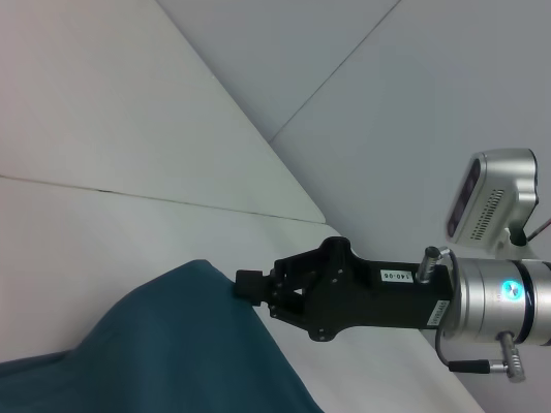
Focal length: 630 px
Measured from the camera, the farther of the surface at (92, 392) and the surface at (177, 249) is the surface at (177, 249).
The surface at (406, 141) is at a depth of 37 inches.
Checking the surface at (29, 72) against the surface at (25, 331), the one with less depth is the surface at (25, 331).
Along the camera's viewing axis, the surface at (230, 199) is 29 inches out.
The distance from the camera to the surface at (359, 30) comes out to 39 inches.
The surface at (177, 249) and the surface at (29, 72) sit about 9 inches from each other.
